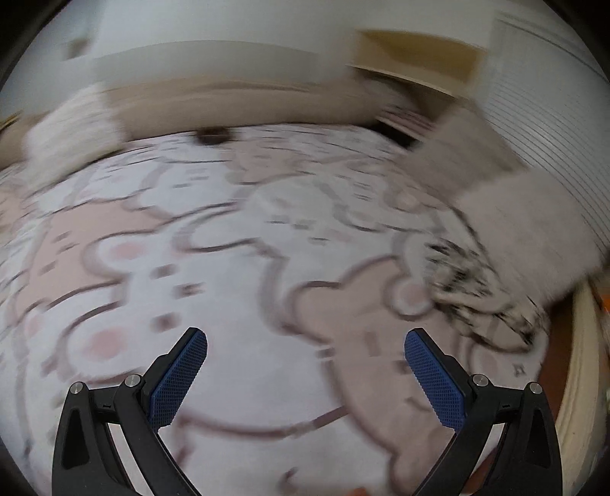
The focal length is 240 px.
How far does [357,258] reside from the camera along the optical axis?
0.402 metres

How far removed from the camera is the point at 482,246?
461 millimetres

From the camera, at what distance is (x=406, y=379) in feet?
0.832

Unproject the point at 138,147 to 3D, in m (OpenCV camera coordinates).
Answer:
(-0.603, -0.408, 0.607)

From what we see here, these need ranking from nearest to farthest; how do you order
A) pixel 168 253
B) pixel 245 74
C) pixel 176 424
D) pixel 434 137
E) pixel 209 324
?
pixel 176 424 → pixel 209 324 → pixel 168 253 → pixel 434 137 → pixel 245 74

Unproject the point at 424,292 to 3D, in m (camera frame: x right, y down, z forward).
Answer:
(0.203, 0.053, 0.370)

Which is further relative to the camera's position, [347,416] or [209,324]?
[209,324]

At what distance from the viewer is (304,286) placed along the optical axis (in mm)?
340

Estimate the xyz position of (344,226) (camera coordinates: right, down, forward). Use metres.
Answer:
(0.075, -0.070, 0.462)

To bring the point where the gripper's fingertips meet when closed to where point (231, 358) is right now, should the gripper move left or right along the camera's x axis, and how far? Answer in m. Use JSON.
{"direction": "left", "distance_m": 0.088}

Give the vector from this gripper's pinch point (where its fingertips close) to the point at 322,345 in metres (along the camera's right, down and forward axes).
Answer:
(0.017, 0.068, 0.149)

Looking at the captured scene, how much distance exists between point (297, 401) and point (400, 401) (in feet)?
0.409

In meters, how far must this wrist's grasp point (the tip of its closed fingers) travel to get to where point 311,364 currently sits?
0.153

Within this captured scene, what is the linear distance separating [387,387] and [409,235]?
1.136ft

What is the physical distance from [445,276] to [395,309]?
16.0cm

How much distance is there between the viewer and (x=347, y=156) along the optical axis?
2.432 ft

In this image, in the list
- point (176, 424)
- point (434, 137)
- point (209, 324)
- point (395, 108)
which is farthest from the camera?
point (395, 108)

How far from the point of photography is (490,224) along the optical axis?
452mm

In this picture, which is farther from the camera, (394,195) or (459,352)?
(394,195)

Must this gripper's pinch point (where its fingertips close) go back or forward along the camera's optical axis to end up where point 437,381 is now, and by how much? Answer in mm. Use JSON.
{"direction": "back", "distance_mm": 55}

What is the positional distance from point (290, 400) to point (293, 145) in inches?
29.42

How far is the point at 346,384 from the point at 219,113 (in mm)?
944

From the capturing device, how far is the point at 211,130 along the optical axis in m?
0.690

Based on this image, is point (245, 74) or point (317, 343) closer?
point (317, 343)

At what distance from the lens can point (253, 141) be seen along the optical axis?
2.324ft

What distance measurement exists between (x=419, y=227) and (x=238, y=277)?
1.414 ft

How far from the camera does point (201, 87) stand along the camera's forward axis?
708 millimetres
